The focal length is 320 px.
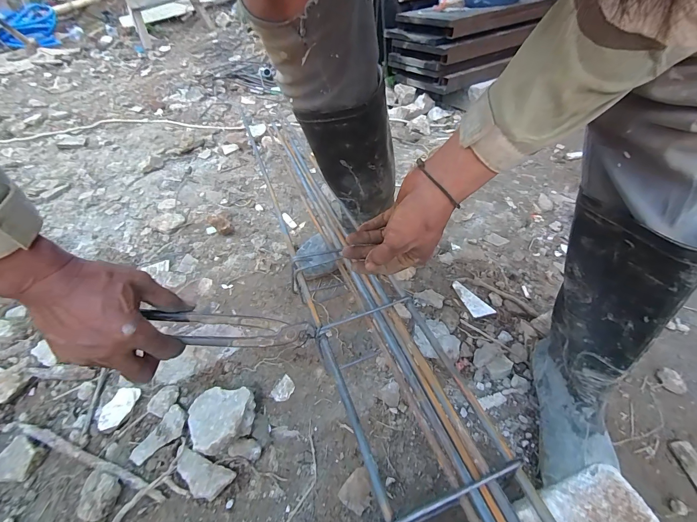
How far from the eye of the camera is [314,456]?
0.494 m

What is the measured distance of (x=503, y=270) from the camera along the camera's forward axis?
0.699 m

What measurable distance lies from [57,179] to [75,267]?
1.042 metres

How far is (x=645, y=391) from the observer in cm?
52.4

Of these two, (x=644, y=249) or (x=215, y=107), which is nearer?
(x=644, y=249)

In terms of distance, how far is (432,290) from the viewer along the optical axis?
25.70 inches

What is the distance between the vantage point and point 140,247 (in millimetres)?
784

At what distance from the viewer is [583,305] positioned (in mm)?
384

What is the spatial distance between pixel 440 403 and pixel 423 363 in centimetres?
4.7

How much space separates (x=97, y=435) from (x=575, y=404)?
2.401 ft

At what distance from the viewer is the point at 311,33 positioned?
1.150 feet

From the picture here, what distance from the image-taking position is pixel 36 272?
264mm

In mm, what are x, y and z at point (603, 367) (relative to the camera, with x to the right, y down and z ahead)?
(306, 128, 379)

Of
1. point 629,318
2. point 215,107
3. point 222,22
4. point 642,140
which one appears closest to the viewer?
point 642,140

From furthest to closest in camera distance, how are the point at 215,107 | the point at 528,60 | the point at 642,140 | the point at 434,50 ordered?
the point at 215,107
the point at 434,50
the point at 642,140
the point at 528,60

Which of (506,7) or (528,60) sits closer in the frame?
(528,60)

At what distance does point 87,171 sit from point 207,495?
1084 mm

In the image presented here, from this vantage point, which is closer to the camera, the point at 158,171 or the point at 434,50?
the point at 158,171

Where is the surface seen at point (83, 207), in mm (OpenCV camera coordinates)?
(-749, -152, 894)

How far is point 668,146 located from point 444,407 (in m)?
0.309

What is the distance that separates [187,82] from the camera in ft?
5.154

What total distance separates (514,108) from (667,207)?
188mm

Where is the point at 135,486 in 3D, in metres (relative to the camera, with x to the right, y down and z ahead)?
(-0.318, 0.337, 0.472)
